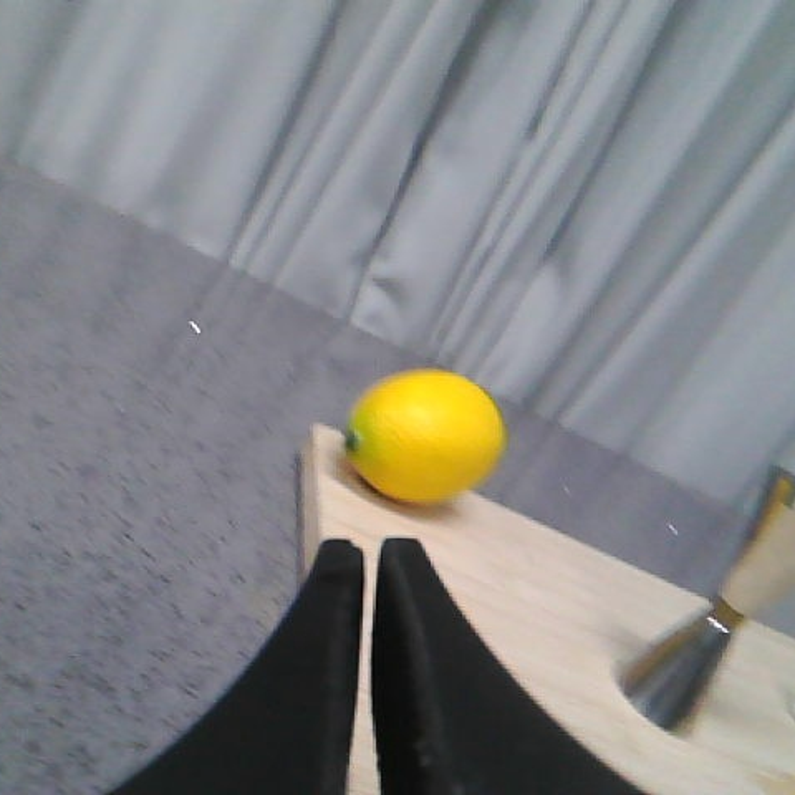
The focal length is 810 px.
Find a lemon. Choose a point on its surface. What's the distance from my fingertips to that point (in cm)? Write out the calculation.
Where the fingertips would meet: at (370, 596), depth: about 11.6 cm
Lemon: at (426, 429), depth: about 37.7 cm
Forward = object depth - fingertip depth = 37.7 - 11.6 = 26.1 cm
Right of the fingertips: about 2.5 cm
Down from the fingertips: about -0.3 cm
Distance = sqrt(forward^2 + right^2 + down^2) = sqrt(26.1^2 + 2.5^2 + (-0.3)^2) = 26.2 cm
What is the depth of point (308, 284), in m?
0.744
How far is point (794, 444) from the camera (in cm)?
89.7
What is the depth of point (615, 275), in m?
0.792
